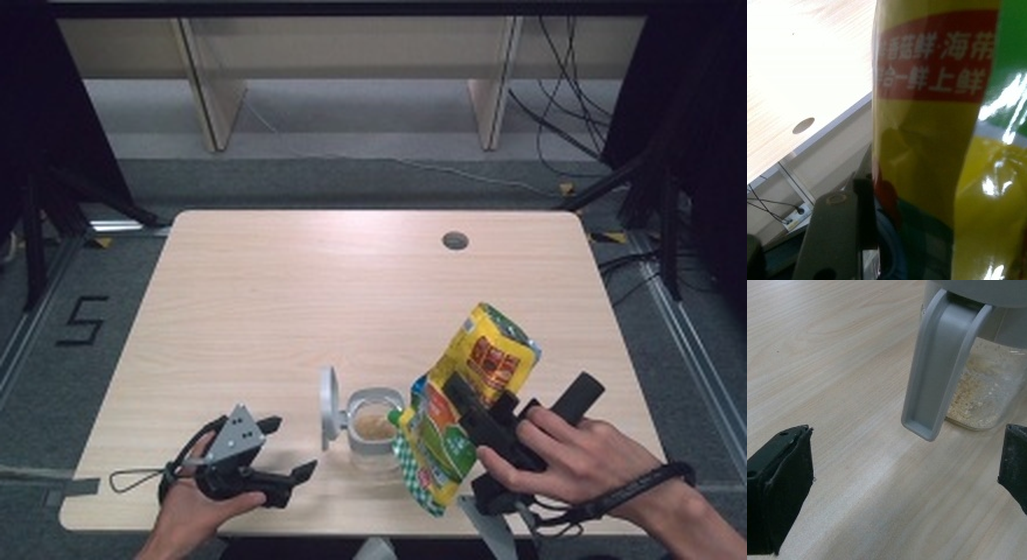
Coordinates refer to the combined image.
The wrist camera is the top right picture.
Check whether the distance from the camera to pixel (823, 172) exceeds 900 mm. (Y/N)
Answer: Y
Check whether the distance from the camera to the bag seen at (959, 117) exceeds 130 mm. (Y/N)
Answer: N
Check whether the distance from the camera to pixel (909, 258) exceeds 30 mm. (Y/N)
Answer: Y
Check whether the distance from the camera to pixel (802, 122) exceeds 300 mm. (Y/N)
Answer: Y
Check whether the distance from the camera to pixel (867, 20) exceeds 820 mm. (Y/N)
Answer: N
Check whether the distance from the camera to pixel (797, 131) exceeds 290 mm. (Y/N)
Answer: Y
